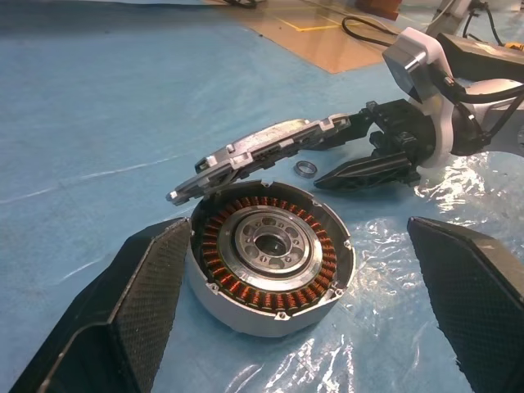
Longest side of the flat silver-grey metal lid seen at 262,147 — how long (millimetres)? 93 millimeters
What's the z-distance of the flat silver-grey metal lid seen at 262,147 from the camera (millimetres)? 141 millimeters
